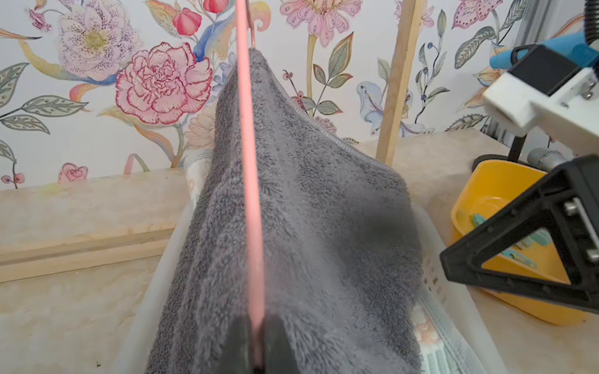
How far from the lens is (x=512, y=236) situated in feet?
0.769

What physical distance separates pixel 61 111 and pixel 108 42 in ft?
0.422

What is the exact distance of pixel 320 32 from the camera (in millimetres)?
611

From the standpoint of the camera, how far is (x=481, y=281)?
0.215m

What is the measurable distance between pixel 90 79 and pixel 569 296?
0.583m

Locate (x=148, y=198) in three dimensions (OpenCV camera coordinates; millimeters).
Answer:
(-247, 16, 556)

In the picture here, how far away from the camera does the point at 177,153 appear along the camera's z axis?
2.034ft

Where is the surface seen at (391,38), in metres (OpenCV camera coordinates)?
(0.173, -0.269, 0.675)

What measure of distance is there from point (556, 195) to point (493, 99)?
7.0 centimetres

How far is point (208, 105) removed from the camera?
597 millimetres

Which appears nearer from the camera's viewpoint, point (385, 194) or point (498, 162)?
point (385, 194)

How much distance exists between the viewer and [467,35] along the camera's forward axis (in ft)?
2.431

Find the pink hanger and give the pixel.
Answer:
[246, 136]

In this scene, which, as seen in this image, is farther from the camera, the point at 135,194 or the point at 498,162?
the point at 498,162

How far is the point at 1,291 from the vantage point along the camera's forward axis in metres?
0.393

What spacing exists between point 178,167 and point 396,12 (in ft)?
1.595

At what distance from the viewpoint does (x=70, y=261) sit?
421mm

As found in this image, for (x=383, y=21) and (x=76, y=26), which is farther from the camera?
(x=383, y=21)
